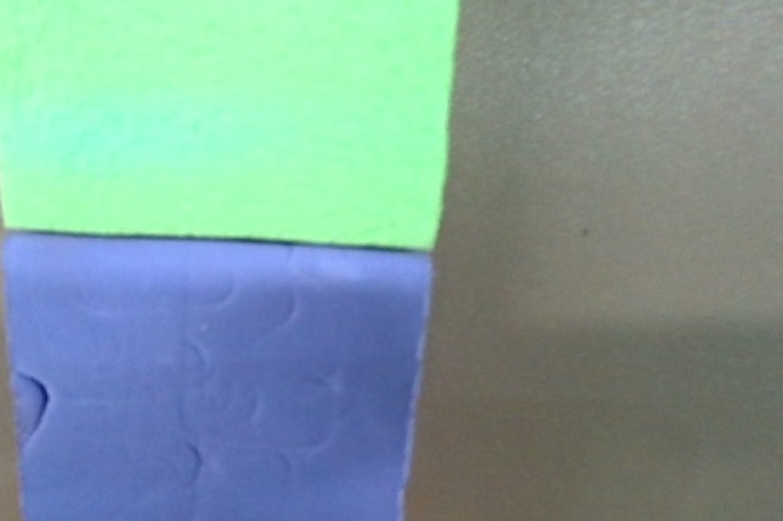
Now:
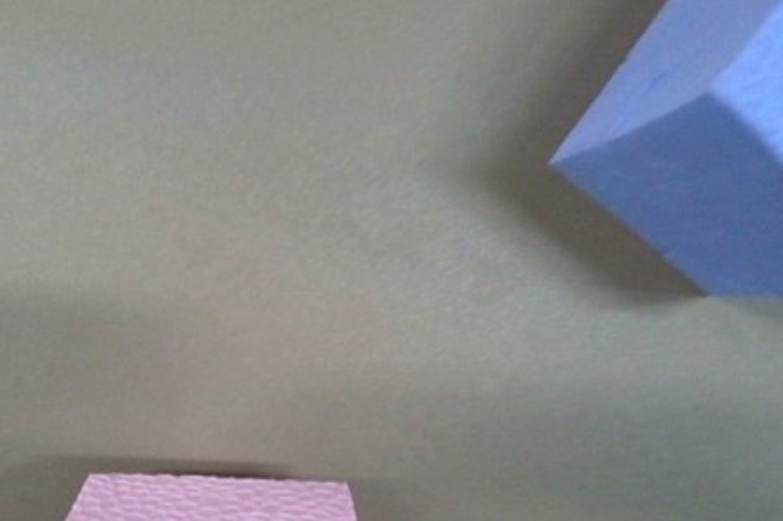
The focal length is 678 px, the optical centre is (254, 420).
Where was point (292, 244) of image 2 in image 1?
out of view
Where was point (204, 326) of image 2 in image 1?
out of view
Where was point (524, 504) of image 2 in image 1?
out of view
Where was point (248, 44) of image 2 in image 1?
out of view
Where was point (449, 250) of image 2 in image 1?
out of view
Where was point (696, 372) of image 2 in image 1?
out of view
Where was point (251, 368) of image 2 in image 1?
out of view
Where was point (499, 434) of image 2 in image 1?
out of view
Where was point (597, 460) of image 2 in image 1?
out of view
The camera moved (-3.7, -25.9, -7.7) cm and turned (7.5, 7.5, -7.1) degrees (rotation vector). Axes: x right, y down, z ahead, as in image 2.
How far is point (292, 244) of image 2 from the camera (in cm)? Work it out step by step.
Match in image 1: out of view, so can't triangulate
Depth by eye ≈ 17.1 cm
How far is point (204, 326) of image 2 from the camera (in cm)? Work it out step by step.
Match in image 1: out of view, so can't triangulate
Depth by eye ≈ 17.4 cm
